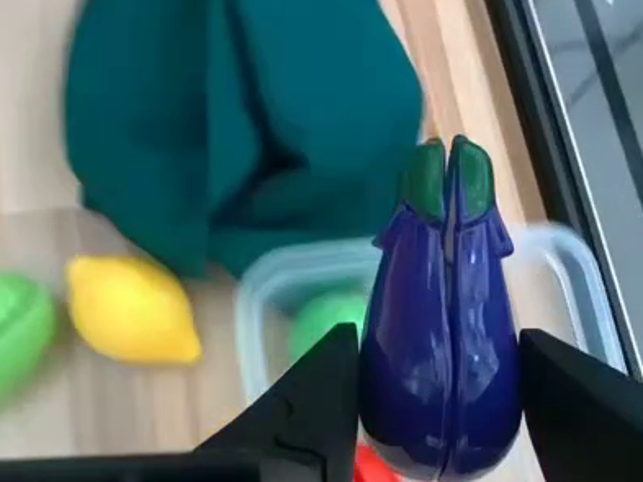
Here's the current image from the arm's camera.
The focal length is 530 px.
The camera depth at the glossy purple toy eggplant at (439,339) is 9.7 cm.
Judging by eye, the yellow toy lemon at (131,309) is 22.3 cm from the camera.
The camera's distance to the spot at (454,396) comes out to 9.5 cm.
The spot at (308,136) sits 25.2 cm from the camera.
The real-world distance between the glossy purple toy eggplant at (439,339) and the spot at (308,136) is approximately 17.1 cm.
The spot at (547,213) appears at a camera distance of 32.7 cm.
